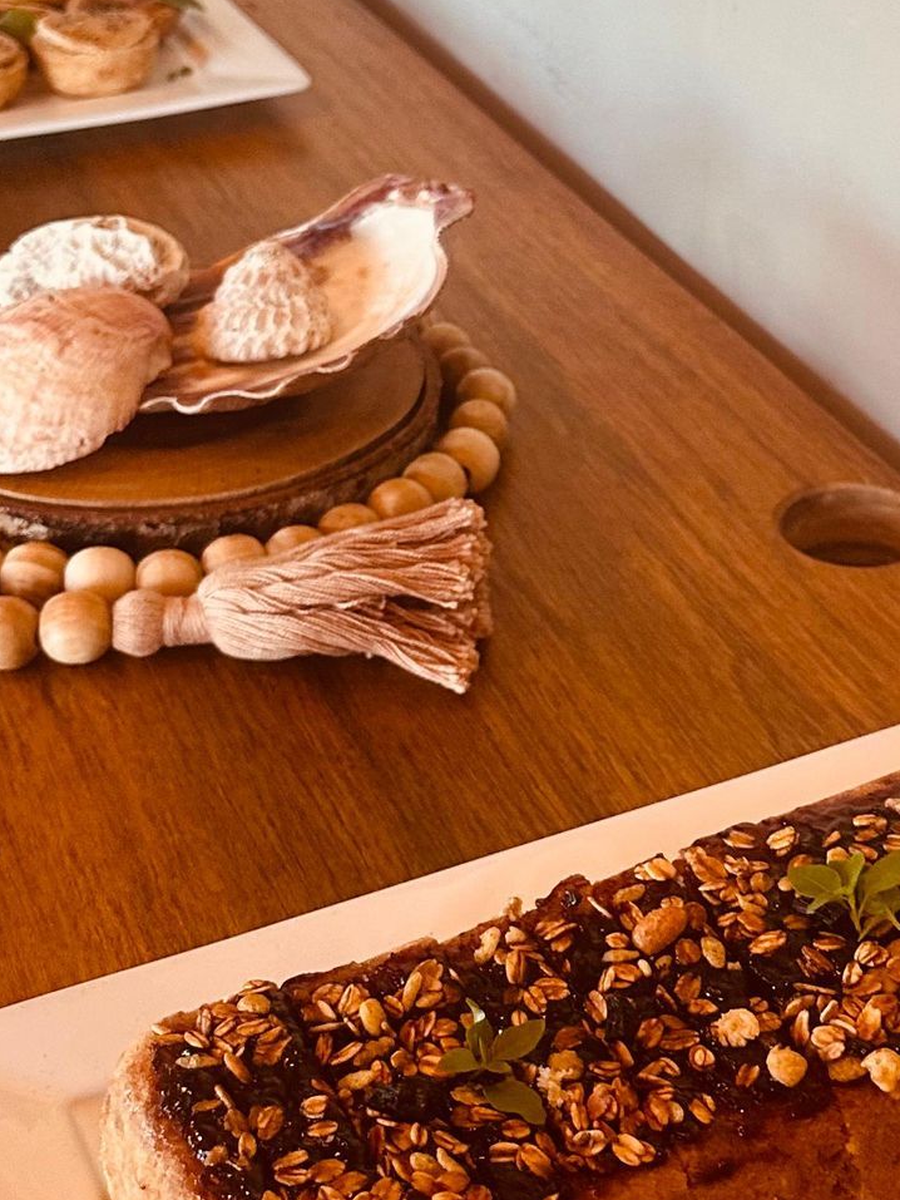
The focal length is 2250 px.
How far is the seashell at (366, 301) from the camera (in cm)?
95.8
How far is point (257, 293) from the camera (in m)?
0.938
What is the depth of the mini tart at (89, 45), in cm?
122.6
